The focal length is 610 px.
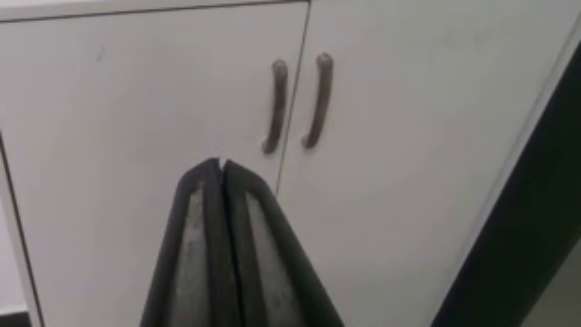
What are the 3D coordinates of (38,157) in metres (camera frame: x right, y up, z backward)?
(-0.212, 0.006, -0.489)

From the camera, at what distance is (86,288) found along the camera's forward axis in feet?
2.03

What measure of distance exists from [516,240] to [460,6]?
0.48 m

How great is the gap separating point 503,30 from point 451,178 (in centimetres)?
17.2

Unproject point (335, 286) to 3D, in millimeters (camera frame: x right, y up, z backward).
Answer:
(53, -152, -767)

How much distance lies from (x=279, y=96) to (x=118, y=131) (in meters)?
0.14

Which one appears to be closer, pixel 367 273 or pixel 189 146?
pixel 189 146

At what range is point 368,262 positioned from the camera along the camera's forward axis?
0.75 metres

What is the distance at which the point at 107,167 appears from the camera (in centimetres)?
52.5

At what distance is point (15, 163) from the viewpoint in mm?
482

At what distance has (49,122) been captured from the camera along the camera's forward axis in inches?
18.55

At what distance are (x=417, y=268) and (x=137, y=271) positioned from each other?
356 mm

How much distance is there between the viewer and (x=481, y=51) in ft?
1.95

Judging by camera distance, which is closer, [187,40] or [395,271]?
[187,40]

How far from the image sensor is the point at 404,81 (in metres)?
0.58

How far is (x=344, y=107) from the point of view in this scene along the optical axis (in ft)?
1.91

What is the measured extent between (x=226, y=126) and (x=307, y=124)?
0.08 m

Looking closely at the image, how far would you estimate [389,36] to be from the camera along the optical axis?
547mm

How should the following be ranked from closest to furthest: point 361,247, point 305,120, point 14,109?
point 14,109, point 305,120, point 361,247

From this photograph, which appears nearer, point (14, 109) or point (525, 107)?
point (14, 109)

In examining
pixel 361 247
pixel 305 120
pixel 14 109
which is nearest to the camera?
pixel 14 109

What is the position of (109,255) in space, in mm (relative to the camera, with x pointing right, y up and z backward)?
(-185, -93, -600)

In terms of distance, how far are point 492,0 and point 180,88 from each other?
272 millimetres
